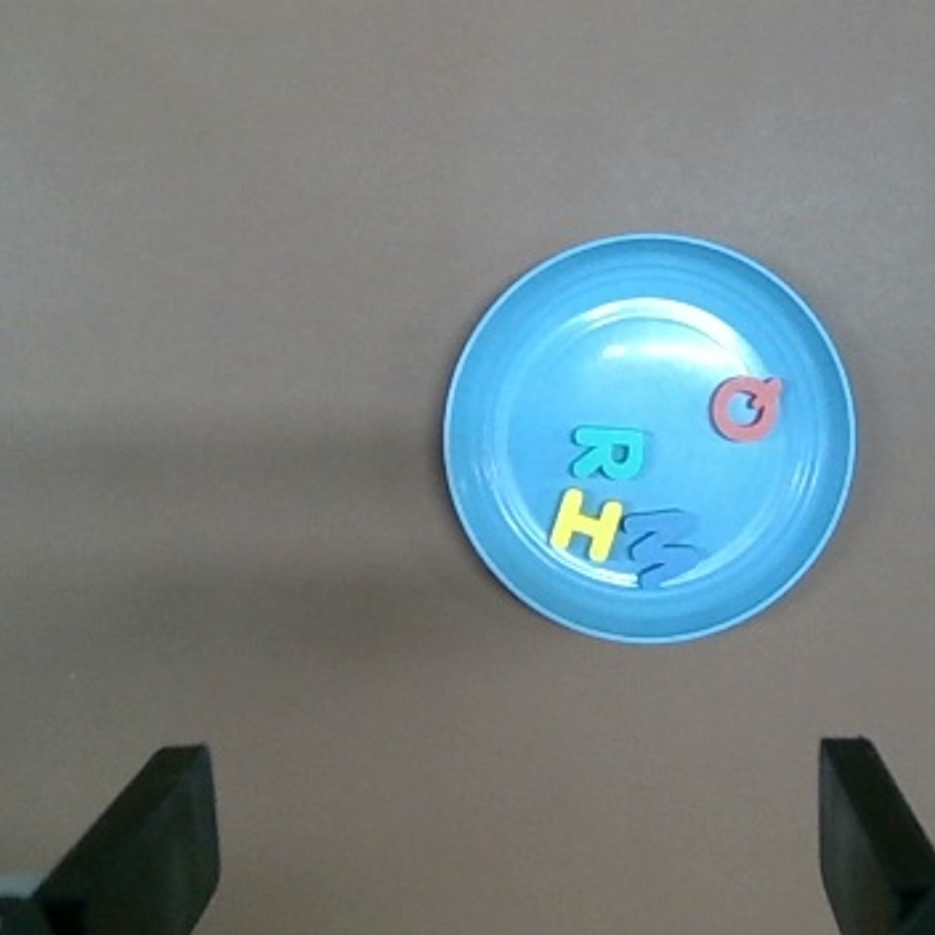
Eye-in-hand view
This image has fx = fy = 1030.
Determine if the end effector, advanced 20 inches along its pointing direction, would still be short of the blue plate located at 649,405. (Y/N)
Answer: N.
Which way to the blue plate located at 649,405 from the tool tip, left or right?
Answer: Right.
